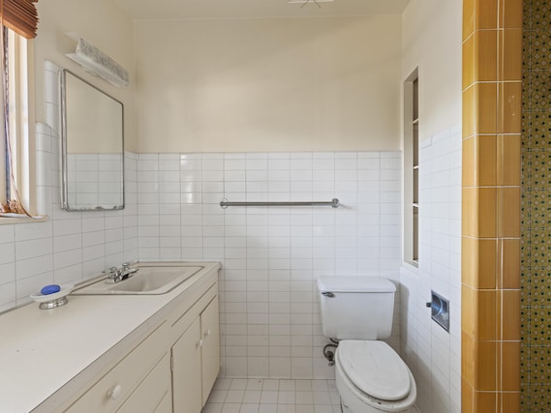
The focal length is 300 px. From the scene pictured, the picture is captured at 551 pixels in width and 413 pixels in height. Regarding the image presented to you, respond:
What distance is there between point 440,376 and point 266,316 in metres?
1.10

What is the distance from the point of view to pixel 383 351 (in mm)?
1621

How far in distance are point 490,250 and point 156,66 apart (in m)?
2.28

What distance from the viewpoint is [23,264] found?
1.30 metres

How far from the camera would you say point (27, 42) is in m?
1.36

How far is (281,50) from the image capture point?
2.09 metres

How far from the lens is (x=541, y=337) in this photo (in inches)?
60.1

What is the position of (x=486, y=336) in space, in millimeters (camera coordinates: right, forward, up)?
(842, 1171, -517)

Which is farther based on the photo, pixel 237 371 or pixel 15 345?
pixel 237 371

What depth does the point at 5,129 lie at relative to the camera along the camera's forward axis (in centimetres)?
132

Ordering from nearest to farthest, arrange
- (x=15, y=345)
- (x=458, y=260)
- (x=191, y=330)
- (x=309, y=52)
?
1. (x=15, y=345)
2. (x=458, y=260)
3. (x=191, y=330)
4. (x=309, y=52)

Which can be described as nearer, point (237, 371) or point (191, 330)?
point (191, 330)

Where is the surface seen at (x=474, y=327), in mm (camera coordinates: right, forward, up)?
(797, 1180, -485)

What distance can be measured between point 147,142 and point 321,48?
1.38 meters

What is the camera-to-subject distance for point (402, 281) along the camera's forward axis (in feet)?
6.63

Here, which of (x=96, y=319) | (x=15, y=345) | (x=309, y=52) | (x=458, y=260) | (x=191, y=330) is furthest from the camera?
(x=309, y=52)

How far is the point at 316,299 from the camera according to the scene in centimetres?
210

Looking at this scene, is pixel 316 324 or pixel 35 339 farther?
pixel 316 324

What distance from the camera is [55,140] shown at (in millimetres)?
1496

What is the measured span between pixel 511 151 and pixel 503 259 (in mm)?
431

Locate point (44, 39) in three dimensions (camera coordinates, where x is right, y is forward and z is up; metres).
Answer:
(-1.06, 1.44, 0.77)

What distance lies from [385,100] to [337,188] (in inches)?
27.1

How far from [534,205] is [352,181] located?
1.00m
